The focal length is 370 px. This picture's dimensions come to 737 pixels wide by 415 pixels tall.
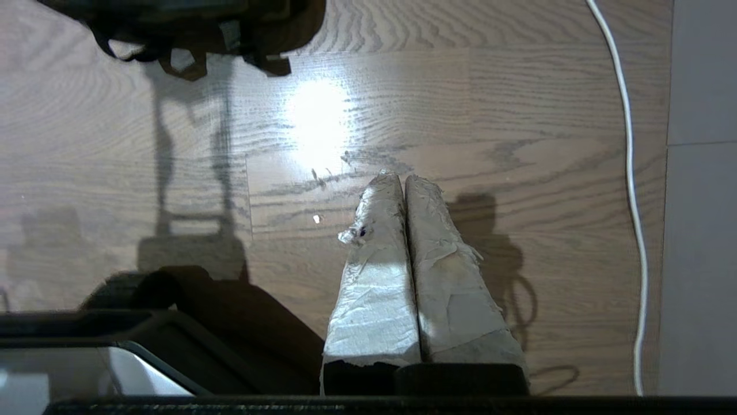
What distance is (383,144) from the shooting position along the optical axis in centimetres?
52.4

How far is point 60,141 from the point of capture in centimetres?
54.1

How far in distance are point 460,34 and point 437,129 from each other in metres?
0.130

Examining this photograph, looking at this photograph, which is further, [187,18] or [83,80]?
[83,80]

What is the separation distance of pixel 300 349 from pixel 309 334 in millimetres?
29

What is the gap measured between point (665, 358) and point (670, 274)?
133 millimetres

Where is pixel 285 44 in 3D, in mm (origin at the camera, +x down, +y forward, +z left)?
(-228, 513, 117)

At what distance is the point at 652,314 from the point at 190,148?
72.3 cm

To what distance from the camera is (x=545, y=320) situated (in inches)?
21.77

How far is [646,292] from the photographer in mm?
546

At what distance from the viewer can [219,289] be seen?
558 mm

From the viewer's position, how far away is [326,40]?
510 millimetres

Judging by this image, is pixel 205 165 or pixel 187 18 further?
pixel 205 165

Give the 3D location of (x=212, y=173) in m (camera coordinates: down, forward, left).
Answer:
(-0.051, 0.538, 0.229)

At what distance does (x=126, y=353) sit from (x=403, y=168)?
1.236 feet

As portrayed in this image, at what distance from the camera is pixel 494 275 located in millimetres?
544

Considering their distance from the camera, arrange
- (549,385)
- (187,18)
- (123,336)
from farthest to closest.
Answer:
1. (549,385)
2. (187,18)
3. (123,336)

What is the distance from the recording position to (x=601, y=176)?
20.45 inches

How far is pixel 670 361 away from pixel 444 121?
1.586 ft

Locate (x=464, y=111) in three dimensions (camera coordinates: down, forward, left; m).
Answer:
(-0.135, 0.515, -0.129)

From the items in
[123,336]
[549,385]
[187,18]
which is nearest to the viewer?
[123,336]

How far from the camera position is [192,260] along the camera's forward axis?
1.819ft

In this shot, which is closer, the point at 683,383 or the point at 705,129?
the point at 705,129
